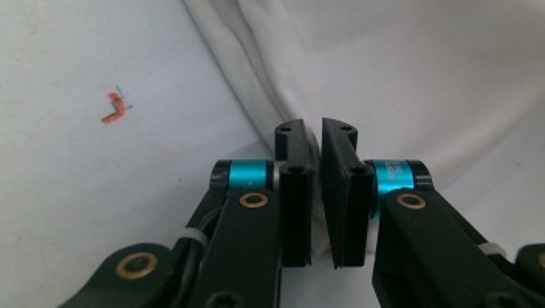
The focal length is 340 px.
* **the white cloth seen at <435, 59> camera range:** 0.160 meters.
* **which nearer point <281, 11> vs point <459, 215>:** Point <459, 215>.
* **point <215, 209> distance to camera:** 0.077 meters.
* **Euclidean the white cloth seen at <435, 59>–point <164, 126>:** 0.131 meters.
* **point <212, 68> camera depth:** 0.126 meters.
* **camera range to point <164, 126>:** 0.111 meters.
